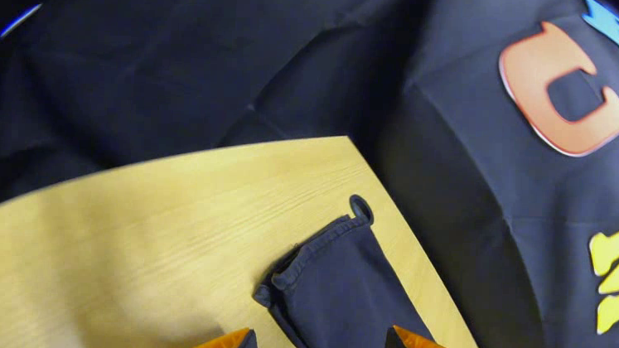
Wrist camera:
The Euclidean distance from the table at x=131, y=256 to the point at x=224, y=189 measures 10.9 centimetres.
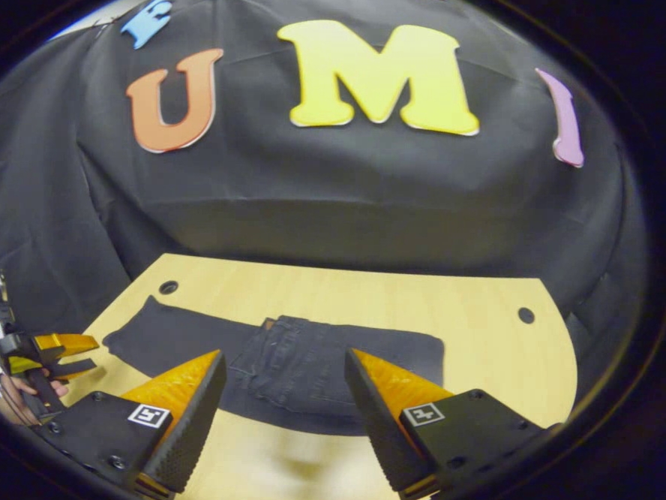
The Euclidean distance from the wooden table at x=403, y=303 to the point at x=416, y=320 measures 5.3 centimetres.
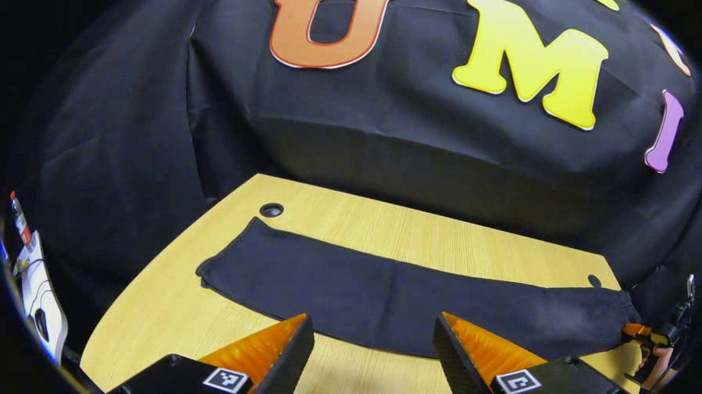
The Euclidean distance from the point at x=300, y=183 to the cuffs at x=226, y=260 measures 33.9 centimetres.
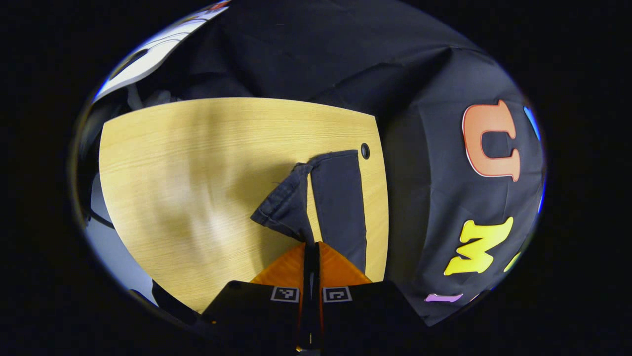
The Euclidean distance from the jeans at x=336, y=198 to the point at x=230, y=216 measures 22.4 centimetres.
